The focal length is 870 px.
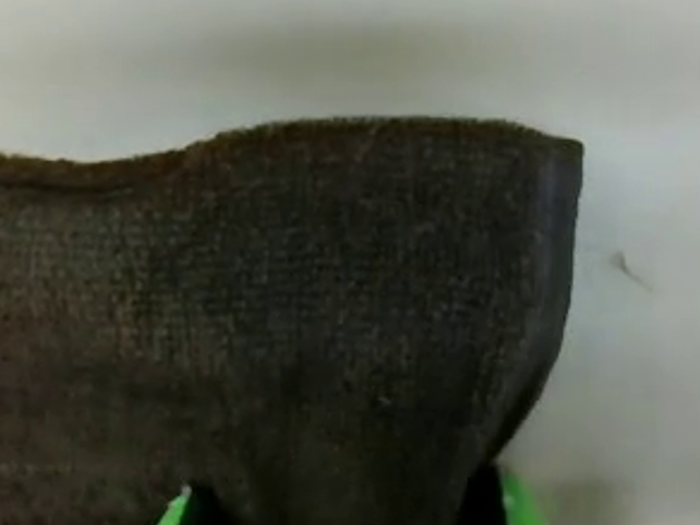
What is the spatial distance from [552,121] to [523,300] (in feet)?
0.103

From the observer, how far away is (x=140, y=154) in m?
0.147

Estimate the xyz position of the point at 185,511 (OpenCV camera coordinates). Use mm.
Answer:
(-26, 39, 132)

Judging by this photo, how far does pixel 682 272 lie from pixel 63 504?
117 millimetres

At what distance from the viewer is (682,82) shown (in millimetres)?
146

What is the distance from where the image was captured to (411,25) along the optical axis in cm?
14.4

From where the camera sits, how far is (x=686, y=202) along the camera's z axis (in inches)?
5.84

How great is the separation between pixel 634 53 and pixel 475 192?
1.55 inches

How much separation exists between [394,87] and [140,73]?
4.3 centimetres

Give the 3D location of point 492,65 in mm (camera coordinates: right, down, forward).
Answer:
(24, -33, 145)

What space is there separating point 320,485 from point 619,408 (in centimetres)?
5.6

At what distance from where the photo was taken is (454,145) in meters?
0.139

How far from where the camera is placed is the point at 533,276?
14.1 cm

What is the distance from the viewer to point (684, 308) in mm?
151

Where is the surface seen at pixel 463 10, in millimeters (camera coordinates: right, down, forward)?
(20, -43, 144)

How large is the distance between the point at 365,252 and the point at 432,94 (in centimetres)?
3.0

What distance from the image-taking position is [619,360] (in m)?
0.152

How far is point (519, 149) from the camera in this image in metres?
0.140
